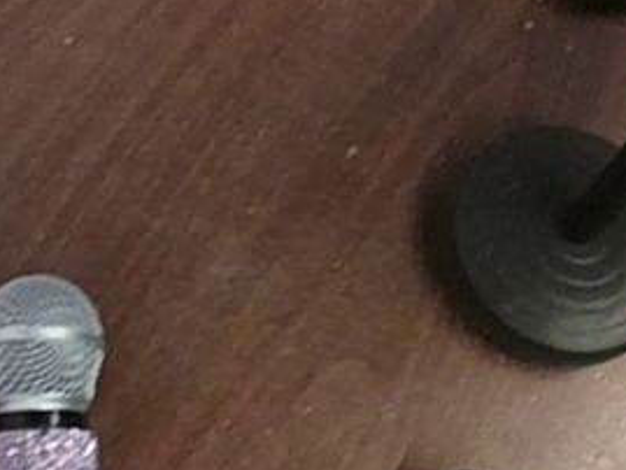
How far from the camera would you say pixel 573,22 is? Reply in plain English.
From where the picture was taken, pixel 573,22 is about 16.0 inches away.
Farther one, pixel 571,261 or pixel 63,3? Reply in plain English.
Given pixel 571,261 and pixel 63,3, the farther one from the lens is pixel 63,3.
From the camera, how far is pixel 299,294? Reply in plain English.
The distance between the lens and pixel 299,294 is 12.9 inches.
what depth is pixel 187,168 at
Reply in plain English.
From where the picture was taken, pixel 187,168 is about 13.6 inches away.
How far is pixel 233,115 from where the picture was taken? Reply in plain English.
Pixel 233,115 sits 14.2 inches from the camera.
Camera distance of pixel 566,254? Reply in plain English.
Pixel 566,254 sits 12.9 inches from the camera.
